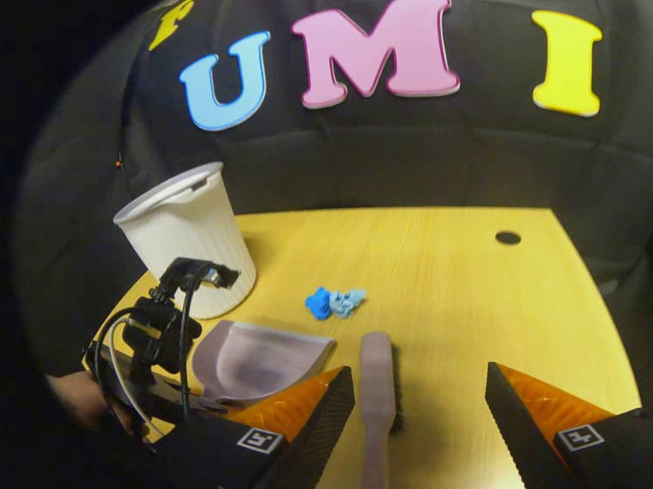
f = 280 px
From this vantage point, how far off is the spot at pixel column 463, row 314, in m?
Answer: 0.326 m
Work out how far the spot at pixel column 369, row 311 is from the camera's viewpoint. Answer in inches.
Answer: 15.1 in
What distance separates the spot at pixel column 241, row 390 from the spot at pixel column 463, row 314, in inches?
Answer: 13.0 in
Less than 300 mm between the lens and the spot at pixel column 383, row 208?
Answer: no
